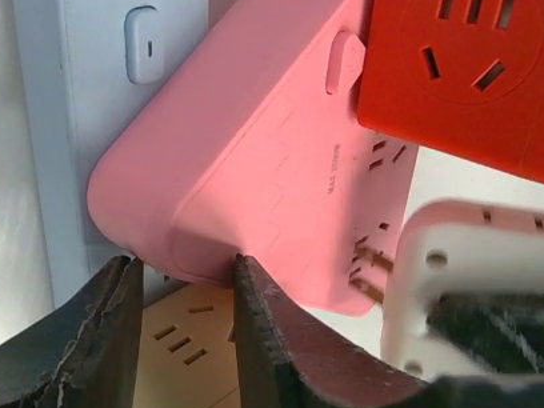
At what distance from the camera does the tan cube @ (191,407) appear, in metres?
Estimated at 0.133 m.
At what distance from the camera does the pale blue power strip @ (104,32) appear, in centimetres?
The depth is 12.5 cm.
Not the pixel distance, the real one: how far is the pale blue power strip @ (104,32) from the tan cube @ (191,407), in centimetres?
I'd say 8.8 cm.
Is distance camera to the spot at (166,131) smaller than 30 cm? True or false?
true
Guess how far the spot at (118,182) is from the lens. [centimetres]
Roughly 12.9 cm.
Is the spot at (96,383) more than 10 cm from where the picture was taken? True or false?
false
